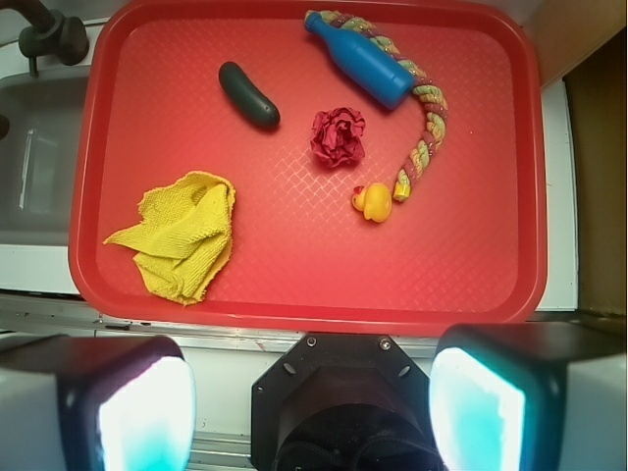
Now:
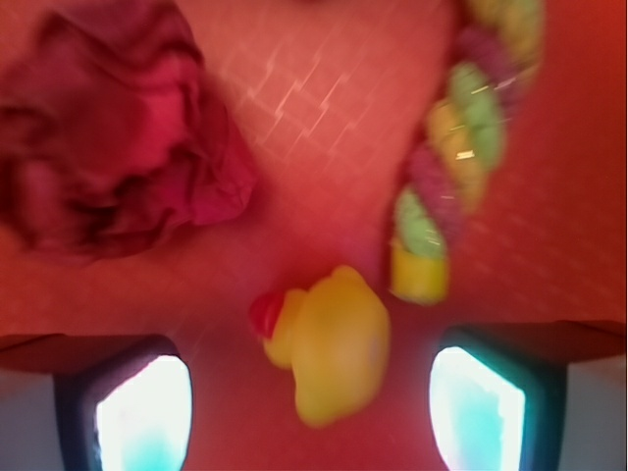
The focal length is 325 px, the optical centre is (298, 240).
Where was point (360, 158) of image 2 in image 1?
[390, 161]
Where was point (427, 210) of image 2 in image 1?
[406, 173]
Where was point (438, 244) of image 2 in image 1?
[408, 182]
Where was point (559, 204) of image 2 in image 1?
[453, 188]
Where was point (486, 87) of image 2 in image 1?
[425, 145]
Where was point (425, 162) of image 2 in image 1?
[407, 161]
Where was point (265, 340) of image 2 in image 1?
[357, 195]
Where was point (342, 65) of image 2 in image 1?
[389, 135]
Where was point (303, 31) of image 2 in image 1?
[381, 125]
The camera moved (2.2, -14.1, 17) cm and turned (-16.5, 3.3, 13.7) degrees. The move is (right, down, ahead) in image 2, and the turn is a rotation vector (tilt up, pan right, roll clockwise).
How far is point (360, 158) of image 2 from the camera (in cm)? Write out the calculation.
In image 1: (390, 161)
Lens distortion: small
Without the rotation = (390, 161) rotated by (16.5, -3.3, -13.7) degrees = (345, 33)
Parallax in y = 33 - 158 = -125 px
Pixels from centre = 33 - 240 = -207 px
Depth = (focal length × move down - pixels from centre × move ahead) / parallax = (325 × (-14.1) - (-207) × 17) / (-125) = (-4582.5 - (-3519)) / (-125) = -1063.5 / (-125) = 8.5 cm
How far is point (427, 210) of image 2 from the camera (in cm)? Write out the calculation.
In image 1: (406, 173)
Lens distortion: small
Without the rotation = (406, 173) rotated by (16.5, -3.3, -13.7) degrees = (365, 44)
Parallax in y = 44 - 210 = -166 px
Pixels from centre = 44 - 240 = -196 px
Depth = (focal length × move down - pixels from centre × move ahead) / parallax = (325 × (-14.1) - (-196) × 17) / (-166) = (-4582.5 - (-3332)) / (-166) = -1250.5 / (-166) = 7.5 cm
